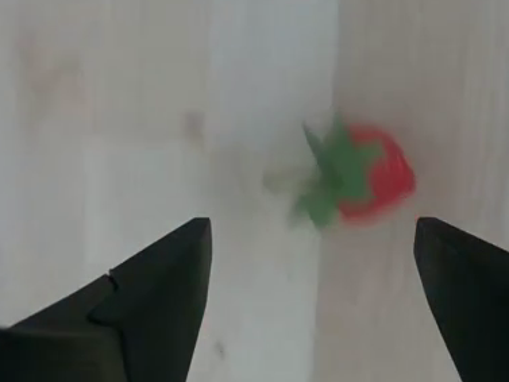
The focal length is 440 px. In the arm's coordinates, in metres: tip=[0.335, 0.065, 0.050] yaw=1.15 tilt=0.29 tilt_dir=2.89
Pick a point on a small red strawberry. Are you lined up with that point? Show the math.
Small red strawberry: pixel (366, 174)
Spot straight below the gripper: (312, 205)
Error right in the picture ≈ 0.016 m
Error up in the picture ≈ 0.014 m
Picture right, in the arm's axes = (cos(yaw), sin(yaw)) = (cos(1.15), sin(1.15)) = (0.408, 0.913)
Picture up, in the arm's axes = (-sin(yaw), cos(yaw)) = (-0.913, 0.408)
Move = error right × picture right + error up × picture up = 0.016 × (0.408, 0.913) + 0.014 × (-0.913, 0.408) = (-0.006, 0.020) m
New position = tip + move = (0.335, 0.065) + (-0.006, 0.020) = (0.329, 0.085) m
Distance to move = √((-0.006)² + 0.020²) = 0.021 m
Lined up (within 0.02 m)? 0.021 ≥ 0.02, so no
